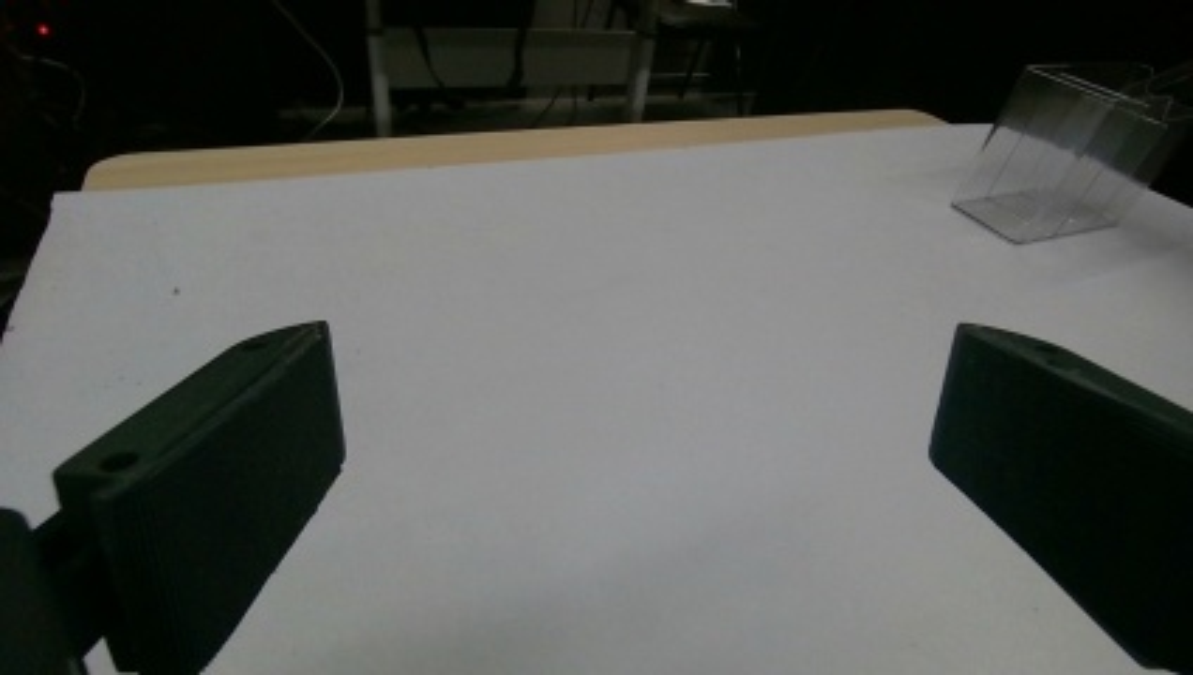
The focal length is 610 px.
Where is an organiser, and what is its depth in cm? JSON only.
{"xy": [1070, 156], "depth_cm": 39.2}
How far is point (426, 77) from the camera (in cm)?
154.3
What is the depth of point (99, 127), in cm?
149.4
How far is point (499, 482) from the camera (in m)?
0.22
